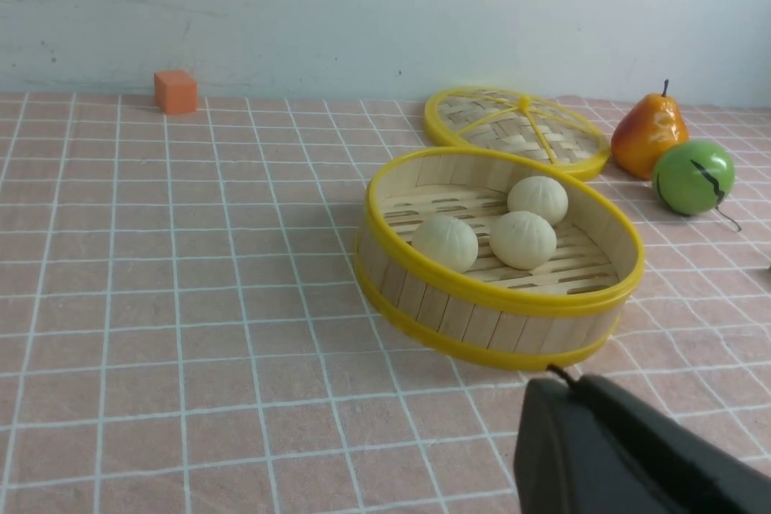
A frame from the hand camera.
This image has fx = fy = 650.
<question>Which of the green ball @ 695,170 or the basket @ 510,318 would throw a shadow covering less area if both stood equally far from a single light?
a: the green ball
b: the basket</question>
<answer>a</answer>
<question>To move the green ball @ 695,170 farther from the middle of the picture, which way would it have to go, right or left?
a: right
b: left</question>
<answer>a</answer>
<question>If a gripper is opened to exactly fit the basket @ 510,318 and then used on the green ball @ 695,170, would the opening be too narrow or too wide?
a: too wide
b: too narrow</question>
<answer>a</answer>
